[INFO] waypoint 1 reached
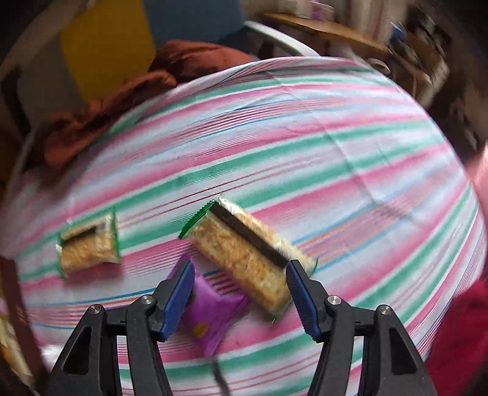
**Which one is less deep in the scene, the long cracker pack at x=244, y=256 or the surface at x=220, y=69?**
the long cracker pack at x=244, y=256

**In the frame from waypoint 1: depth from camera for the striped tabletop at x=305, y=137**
20.2 cm

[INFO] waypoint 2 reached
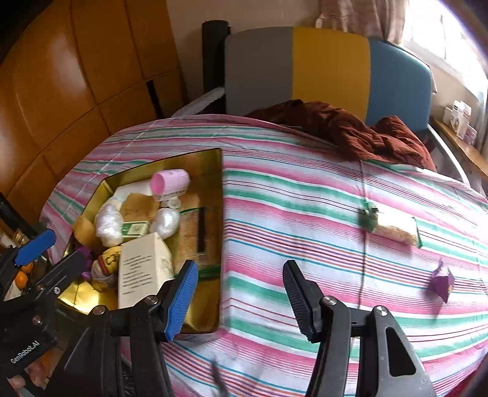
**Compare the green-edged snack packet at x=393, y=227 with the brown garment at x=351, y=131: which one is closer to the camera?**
the green-edged snack packet

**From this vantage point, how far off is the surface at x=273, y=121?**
48.4 cm

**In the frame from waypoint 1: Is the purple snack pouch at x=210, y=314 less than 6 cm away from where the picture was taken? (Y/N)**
N

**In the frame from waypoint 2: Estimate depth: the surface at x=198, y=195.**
31.2 cm

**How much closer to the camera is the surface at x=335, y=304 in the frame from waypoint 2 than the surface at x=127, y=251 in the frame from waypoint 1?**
9.2 cm

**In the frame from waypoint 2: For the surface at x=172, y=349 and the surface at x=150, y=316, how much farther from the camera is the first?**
9.4 cm

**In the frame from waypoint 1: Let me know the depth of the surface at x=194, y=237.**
14.9 cm

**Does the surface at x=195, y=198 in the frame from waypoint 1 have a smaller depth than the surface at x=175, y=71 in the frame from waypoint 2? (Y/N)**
Y

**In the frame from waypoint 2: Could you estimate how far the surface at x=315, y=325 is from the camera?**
6.4 cm

